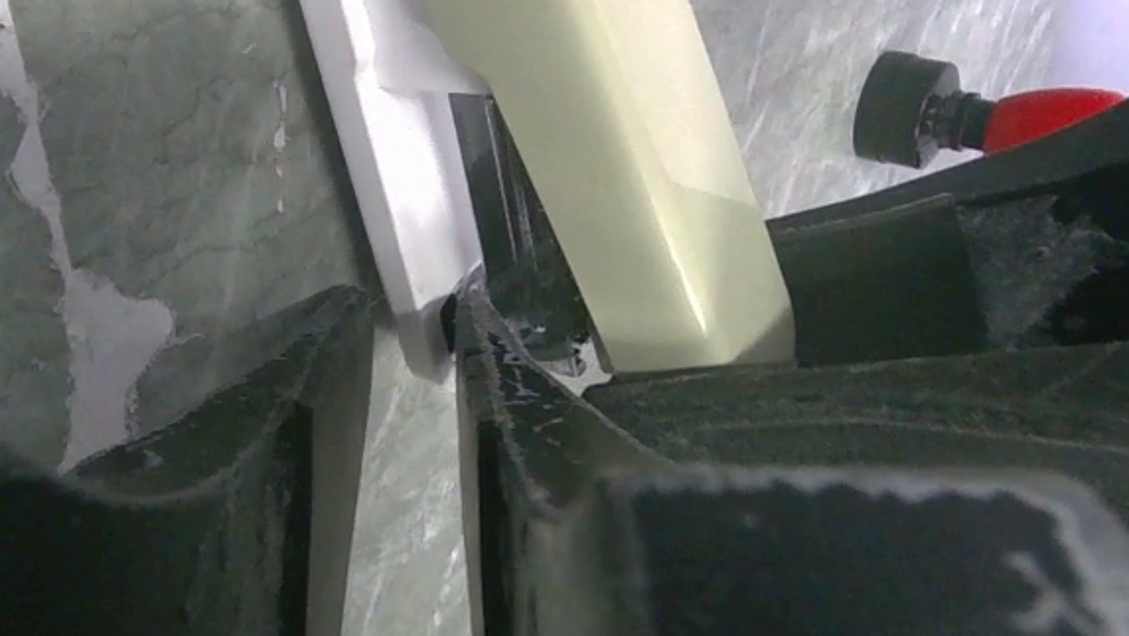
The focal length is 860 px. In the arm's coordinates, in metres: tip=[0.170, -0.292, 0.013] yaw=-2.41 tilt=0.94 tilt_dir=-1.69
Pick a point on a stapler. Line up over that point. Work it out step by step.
Stapler: at (529, 115)
Going straight down, the gripper lands at: (409, 308)
Gap right in the image ≈ -0.012 m, after correcting for the viewing angle (in raw pixels, the point is right of the landing spot)
Gap up in the image ≈ 0.042 m
Image right, in the arm's axes = (cos(yaw), sin(yaw)) = (cos(-2.41), sin(-2.41)) = (-0.744, -0.668)
Image up, in the arm's axes = (-sin(yaw), cos(yaw)) = (0.668, -0.744)
Move = gap right × image right + gap up × image up = -0.012 × (-0.744, -0.668) + 0.042 × (0.668, -0.744) = (0.037, -0.023) m
Goal = tip + move = (0.170, -0.292) + (0.037, -0.023) = (0.207, -0.315) m
Length of the move = √(0.037² + (-0.023)²) = 0.044 m
Lined up to begin with (within 0.02 m)? 0.044 ≥ 0.02, so no
